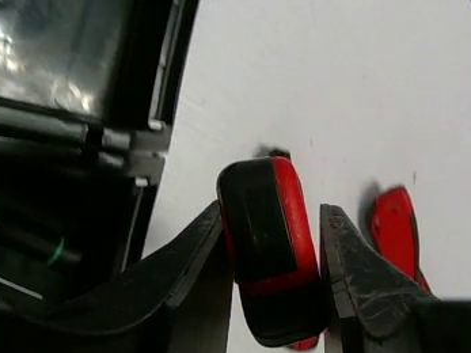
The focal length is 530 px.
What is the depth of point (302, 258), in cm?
12.0
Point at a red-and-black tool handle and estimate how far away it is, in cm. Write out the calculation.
Pixel: (270, 266)
Opposite edges: (249, 160), (298, 346)
Apparent size = sqrt((298 - 249)^2 + (346 - 160)^2) = 192 px
True size ≈ 4.5 cm
Distance = focal length * true size / apparent size = 530 * 4.5 / 192 = 12.4 cm
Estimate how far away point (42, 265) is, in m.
0.280
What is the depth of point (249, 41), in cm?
34.6
